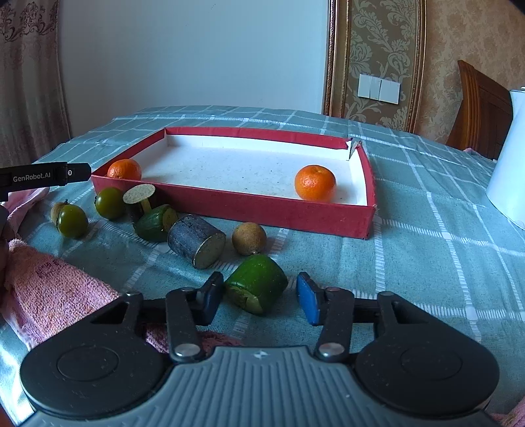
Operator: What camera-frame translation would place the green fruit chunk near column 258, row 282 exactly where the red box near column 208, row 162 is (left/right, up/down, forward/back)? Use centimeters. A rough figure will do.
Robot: Left by 7 centimeters; up by 12 centimeters; forward by 20 centimeters
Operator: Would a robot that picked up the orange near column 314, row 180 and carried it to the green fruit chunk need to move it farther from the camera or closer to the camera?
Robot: Closer
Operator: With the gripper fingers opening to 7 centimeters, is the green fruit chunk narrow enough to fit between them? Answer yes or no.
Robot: Yes
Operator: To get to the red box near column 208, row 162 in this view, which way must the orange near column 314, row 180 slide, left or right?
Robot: Left
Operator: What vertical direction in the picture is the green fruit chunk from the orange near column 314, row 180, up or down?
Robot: Down
